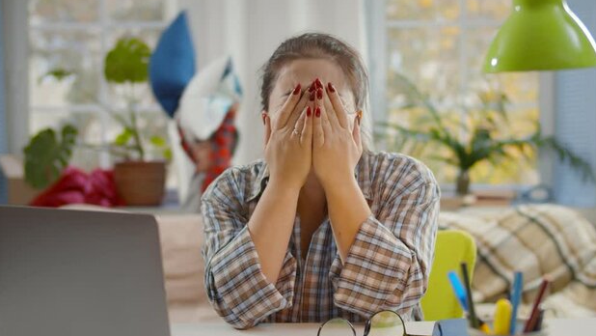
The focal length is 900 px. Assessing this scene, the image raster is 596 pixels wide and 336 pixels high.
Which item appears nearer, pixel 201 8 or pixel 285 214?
pixel 285 214

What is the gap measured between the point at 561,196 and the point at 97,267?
2949 mm

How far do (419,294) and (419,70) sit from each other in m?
2.44

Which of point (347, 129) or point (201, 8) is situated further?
point (201, 8)

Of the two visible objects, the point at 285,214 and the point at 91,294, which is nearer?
the point at 91,294

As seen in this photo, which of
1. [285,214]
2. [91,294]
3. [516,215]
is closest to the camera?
[91,294]

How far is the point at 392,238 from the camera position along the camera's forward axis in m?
1.46

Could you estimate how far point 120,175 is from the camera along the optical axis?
3522 millimetres

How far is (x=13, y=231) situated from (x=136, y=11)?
9.34ft

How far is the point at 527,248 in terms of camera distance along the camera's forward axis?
3202 millimetres

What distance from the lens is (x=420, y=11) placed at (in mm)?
3788

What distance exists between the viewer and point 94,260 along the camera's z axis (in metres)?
1.02

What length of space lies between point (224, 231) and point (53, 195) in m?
2.04

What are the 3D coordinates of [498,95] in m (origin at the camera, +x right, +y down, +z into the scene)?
(0.81, -0.30, 3.64)

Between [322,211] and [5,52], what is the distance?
2.55 metres

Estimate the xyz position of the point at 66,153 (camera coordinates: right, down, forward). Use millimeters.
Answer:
(-906, -58, 3501)

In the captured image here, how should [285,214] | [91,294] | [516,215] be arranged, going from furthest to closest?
[516,215], [285,214], [91,294]

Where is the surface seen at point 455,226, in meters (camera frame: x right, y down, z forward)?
(0.56, 0.21, 3.15)

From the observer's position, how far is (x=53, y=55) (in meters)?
3.82

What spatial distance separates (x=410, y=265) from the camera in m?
1.46

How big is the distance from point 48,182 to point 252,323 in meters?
2.19

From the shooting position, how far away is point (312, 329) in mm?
1413

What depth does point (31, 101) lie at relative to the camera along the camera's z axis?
12.6 feet
